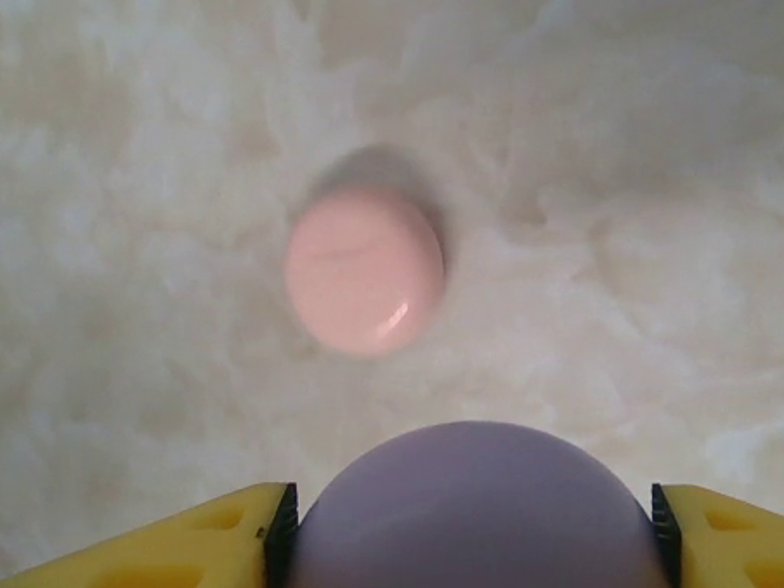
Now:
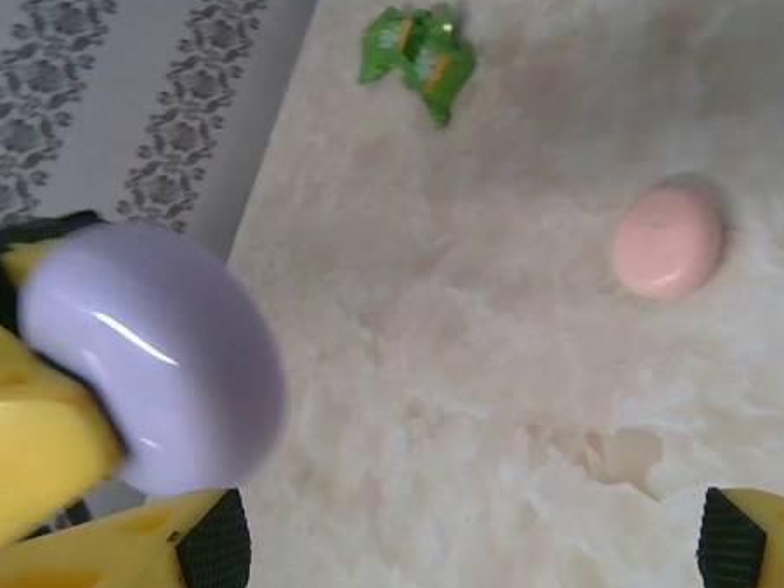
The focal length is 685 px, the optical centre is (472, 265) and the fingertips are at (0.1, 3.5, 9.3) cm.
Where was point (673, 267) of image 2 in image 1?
[396, 303]
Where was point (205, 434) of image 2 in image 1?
out of view
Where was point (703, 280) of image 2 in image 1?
[435, 298]
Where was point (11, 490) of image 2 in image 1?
out of view
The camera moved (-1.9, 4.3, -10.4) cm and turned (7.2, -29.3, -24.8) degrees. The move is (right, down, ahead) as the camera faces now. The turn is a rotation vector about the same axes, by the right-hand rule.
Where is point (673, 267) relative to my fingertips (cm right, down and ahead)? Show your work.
In image 1: (396, 303)
Lens distortion: small
Without the rotation = (396, 303) rotated by (-7.2, 29.3, 24.8) degrees = (722, 437)
Parallax in y = 437 - 267 = 170 px
Pixels from centre = 437 - 265 = 172 px
Depth = (focal length * move down - pixels from centre * move ahead) / parallax = (685 * 4.3 - 172 * (-10.4)) / 170 = (2945.5 - (-1788.8)) / 170 = 4734.3 / 170 = 27.8 cm
Right of the camera = (x - centre x) * depth / focal length = (673 - 472) * 27.8 / 685 = 8.2 cm
Down from the camera = (y - centre y) * depth / focal length = (267 - 265) * 27.8 / 685 = 0.1 cm
Offset = (right, down, depth) - fingertips = (8.2, 0.1, 27.8) - (0.1, 3.5, 9.3) = (8.1, -3.4, 18.5) cm
Is that point where the fingertips would close? no
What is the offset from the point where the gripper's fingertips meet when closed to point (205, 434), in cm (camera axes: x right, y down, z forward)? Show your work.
In image 1: out of view, so can't triangulate
Estimated depth: about 10.1 cm
Right of the camera = (x - centre x) * depth / focal length = (205 - 472) * 10.1 / 685 = -3.9 cm
Down from the camera = (y - centre y) * depth / focal length = (434 - 265) * 10.1 / 685 = 2.5 cm
Offset = (right, down, depth) - fingertips = (-3.9, 2.5, 10.1) - (0.1, 3.5, 9.3) = (-4.0, -1.0, 0.8) cm
Is that point where the fingertips would close? maybe
